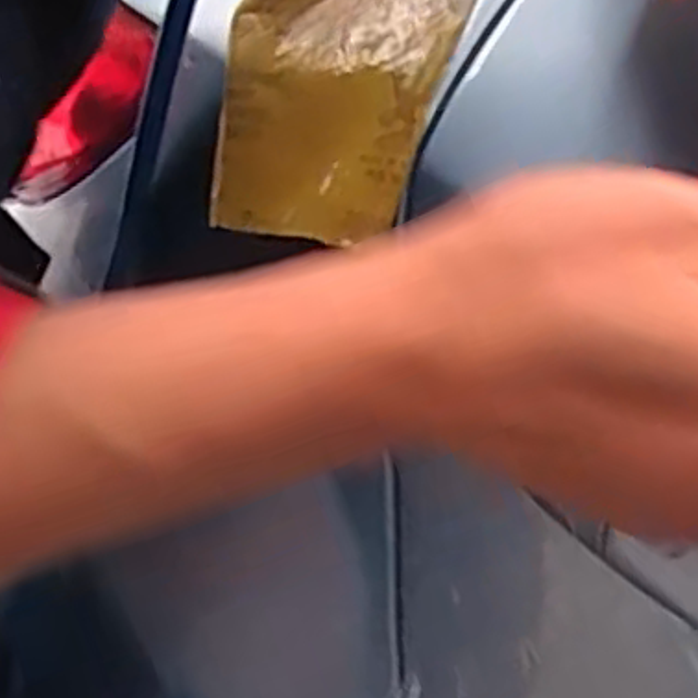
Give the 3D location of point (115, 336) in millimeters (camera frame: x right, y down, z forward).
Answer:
(-53, -3, 250)

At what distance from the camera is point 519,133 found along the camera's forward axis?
376mm

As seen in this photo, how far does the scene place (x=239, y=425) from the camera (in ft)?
0.80

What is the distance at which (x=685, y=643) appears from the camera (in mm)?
341

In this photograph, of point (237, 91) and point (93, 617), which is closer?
point (237, 91)

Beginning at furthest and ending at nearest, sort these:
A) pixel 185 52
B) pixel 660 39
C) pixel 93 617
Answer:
pixel 93 617 > pixel 185 52 > pixel 660 39

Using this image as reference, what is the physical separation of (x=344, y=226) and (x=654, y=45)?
0.398 feet

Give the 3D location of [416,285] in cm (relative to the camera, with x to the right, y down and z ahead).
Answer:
(1.5, -1.4, 24.6)

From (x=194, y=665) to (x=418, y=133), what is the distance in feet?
0.89

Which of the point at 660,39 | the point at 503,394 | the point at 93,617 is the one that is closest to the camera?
the point at 503,394

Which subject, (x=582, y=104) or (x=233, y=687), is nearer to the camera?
(x=582, y=104)

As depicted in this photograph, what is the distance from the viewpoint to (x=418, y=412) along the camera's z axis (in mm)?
240

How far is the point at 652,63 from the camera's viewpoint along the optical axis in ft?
1.18

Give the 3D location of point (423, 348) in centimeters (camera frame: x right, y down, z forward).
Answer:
(1.6, 0.0, 24.1)

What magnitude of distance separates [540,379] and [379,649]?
236 mm

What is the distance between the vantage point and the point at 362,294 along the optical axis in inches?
9.78

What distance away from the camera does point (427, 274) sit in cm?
24.6

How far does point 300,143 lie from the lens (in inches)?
16.29

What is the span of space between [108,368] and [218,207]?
7.43 inches

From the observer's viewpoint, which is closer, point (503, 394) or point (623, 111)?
point (503, 394)

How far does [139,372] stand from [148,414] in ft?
0.04

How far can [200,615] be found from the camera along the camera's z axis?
1.667 ft
